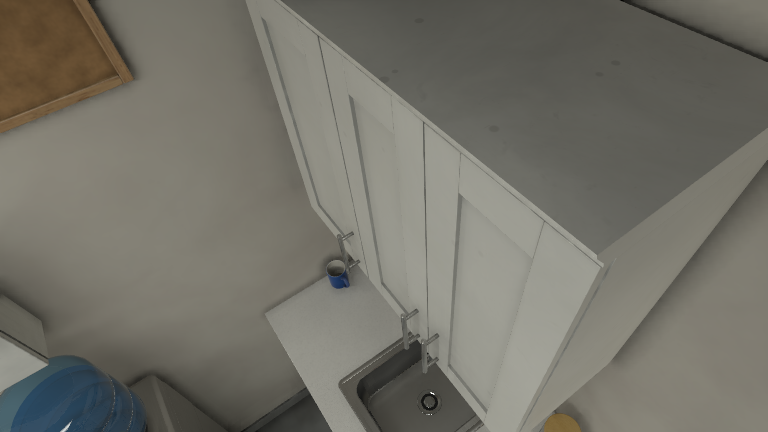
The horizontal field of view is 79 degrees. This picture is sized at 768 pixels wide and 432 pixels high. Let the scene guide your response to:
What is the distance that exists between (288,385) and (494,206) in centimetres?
208.8

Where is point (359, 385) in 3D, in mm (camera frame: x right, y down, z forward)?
(-86, 596, 1628)

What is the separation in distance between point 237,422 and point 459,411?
1.18 metres

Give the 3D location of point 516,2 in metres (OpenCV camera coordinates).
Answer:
(0.182, -0.294, 0.638)

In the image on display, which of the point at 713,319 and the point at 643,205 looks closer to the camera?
the point at 643,205

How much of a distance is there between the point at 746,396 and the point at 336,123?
860 mm

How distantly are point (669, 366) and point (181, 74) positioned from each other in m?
1.21

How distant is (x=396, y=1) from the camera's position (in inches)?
26.28

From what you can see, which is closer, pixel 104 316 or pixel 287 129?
pixel 287 129

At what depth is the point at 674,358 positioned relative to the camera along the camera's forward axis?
90.1 centimetres

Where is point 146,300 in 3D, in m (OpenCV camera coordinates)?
(-0.728, 0.259, 1.419)

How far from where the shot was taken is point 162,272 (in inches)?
54.56

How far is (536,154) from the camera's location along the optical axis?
45.3 cm

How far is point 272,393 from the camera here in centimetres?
228.2

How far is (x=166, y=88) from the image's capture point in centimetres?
105.1

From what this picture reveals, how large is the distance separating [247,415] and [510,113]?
223.8 cm

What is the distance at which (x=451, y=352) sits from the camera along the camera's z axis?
0.99m

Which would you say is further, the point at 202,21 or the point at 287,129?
the point at 287,129

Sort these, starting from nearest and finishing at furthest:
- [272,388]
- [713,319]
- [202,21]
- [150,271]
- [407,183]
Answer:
1. [407,183]
2. [713,319]
3. [202,21]
4. [150,271]
5. [272,388]

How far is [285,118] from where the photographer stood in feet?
3.82

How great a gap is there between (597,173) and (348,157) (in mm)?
535

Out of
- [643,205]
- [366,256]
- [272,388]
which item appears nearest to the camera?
[643,205]

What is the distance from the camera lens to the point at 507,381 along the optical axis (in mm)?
767
